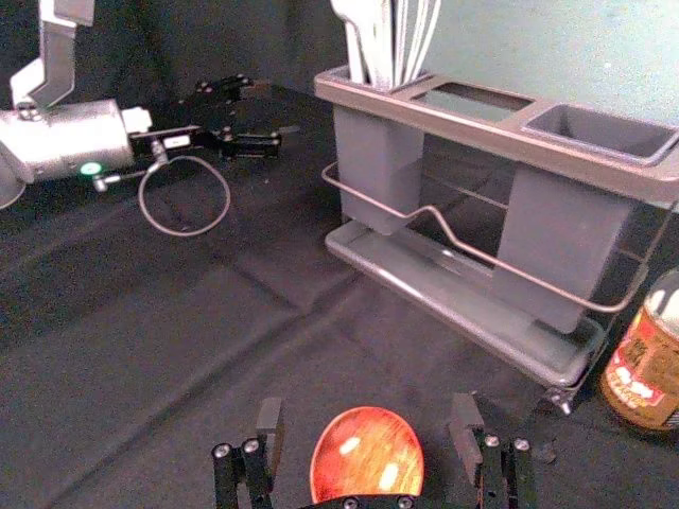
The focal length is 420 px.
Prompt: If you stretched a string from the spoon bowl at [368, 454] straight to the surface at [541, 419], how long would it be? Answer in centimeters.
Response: approx. 11.7 centimetres

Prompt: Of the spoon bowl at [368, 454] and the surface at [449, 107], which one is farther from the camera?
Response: the surface at [449, 107]

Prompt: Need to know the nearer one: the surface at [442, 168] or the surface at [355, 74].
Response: the surface at [355, 74]

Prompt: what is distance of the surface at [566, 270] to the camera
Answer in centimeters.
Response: approx. 24.3 centimetres

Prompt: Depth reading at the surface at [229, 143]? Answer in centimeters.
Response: approx. 38.1 centimetres

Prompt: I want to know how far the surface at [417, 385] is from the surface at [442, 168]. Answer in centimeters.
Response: approx. 30.0 centimetres

